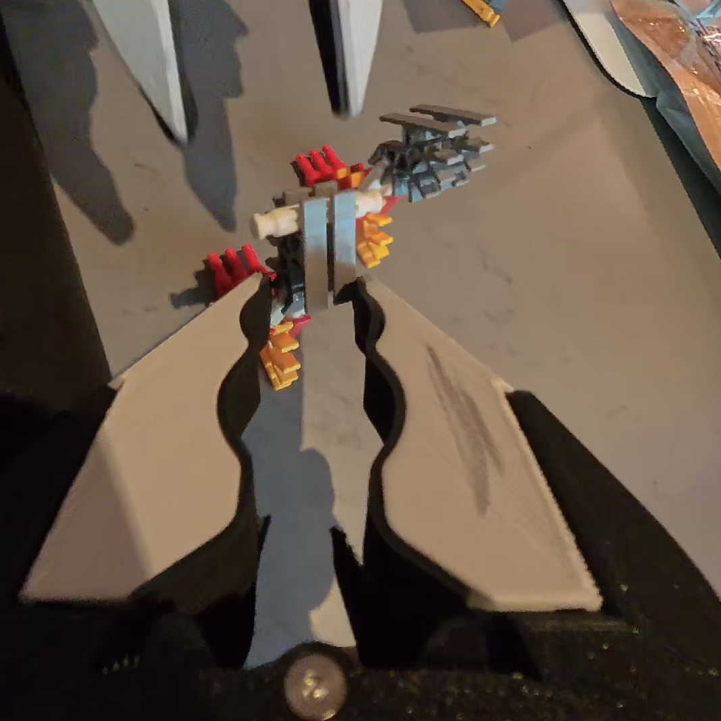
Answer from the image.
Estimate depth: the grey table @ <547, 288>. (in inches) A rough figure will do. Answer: 10 in
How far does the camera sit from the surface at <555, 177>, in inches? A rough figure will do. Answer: 11 in
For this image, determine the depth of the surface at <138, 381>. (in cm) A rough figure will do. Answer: 9 cm
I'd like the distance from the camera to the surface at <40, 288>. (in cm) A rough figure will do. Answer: 14 cm
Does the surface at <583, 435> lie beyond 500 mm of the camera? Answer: No
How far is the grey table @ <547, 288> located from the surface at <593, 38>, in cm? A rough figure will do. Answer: 17 cm
